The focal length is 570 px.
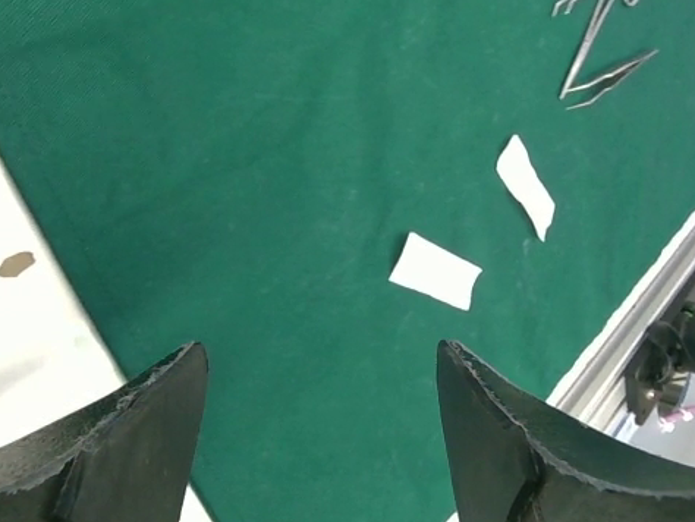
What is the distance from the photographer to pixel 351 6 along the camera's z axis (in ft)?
0.728

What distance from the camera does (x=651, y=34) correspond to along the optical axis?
406 millimetres

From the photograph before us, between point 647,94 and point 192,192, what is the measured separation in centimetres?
37.1

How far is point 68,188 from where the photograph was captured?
0.165m

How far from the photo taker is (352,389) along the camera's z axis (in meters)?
0.261

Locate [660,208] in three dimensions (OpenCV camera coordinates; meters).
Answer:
(0.261, -0.043, 0.470)

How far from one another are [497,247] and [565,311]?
0.102m

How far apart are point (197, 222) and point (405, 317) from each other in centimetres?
12.1

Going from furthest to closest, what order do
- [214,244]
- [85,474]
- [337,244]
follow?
[337,244]
[214,244]
[85,474]

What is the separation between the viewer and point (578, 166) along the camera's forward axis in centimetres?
36.6

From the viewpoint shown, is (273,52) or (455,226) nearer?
(273,52)

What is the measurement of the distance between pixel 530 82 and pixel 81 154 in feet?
0.794

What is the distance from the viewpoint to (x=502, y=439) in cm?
9.0

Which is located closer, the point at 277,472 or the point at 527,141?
the point at 277,472

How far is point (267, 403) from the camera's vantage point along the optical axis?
0.229 meters

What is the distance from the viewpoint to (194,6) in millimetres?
180

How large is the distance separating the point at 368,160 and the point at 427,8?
0.075m

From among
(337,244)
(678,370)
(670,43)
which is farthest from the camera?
(678,370)

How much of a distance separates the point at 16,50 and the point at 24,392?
0.097 metres

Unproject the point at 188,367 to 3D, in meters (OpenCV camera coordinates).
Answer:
(-0.036, 0.024, 0.130)

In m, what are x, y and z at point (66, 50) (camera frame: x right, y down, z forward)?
(-0.078, -0.059, 0.158)

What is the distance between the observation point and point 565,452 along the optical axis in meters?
0.078

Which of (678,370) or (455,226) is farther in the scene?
(678,370)
